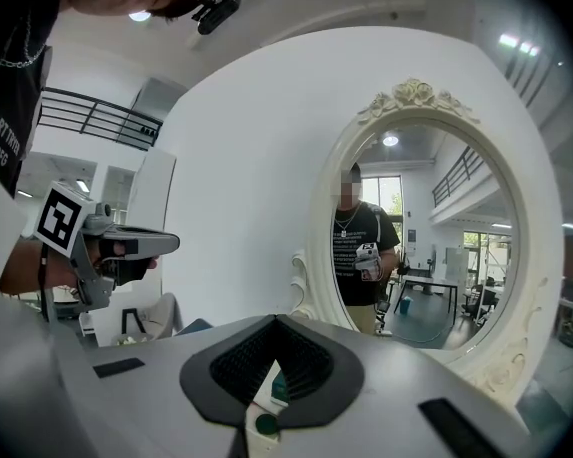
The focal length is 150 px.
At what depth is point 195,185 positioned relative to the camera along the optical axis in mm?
757

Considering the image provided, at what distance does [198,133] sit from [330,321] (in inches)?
49.63

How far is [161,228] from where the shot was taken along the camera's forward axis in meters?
0.994

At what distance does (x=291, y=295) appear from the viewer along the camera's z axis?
392mm

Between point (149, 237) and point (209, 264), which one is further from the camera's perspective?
point (209, 264)

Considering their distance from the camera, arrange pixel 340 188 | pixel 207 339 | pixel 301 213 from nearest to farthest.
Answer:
1. pixel 207 339
2. pixel 340 188
3. pixel 301 213

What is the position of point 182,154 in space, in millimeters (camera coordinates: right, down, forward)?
(-808, -601, 985)

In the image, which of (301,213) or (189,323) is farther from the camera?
(189,323)

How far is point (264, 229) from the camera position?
46.1cm

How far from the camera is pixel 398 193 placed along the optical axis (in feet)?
0.962

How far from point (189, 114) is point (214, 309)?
1.726 m

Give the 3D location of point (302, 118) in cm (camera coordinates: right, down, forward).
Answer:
(5.4, -35.9, 43.4)

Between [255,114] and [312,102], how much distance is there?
0.265 meters

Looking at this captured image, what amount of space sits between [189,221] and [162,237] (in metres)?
0.694

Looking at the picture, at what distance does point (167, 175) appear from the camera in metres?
1.021

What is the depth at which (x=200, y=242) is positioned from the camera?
2.160 ft

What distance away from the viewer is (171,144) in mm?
1299

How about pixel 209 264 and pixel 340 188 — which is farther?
pixel 209 264

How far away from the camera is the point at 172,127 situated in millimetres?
1484

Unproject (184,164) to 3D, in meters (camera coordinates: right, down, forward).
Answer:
(-0.724, -0.475, 0.918)

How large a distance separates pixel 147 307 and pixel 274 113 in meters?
1.490

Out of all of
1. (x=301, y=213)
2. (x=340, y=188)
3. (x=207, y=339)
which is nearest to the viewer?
(x=207, y=339)

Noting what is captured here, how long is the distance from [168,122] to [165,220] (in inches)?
81.60
